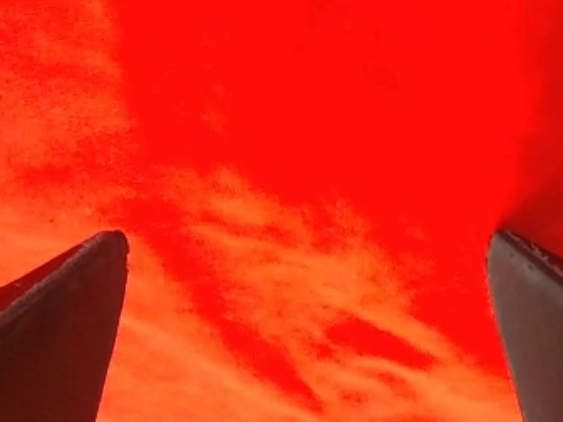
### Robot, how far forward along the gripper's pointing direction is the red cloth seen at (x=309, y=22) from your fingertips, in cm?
3.0

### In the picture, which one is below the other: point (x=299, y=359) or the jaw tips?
Point (x=299, y=359)

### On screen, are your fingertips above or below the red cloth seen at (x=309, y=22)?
Below

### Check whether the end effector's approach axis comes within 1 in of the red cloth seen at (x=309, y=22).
No

